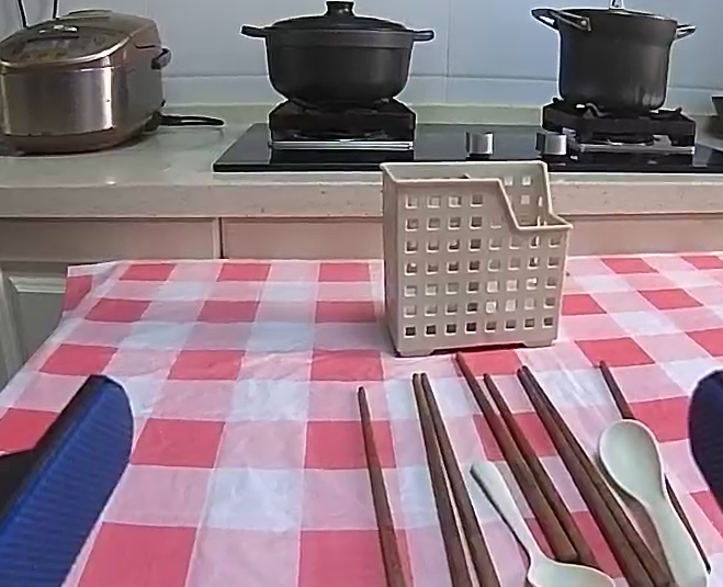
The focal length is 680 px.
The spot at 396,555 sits 13.2 inches from the camera.
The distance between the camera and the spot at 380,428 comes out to 18.0 inches.
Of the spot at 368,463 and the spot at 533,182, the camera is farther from the spot at 533,182.
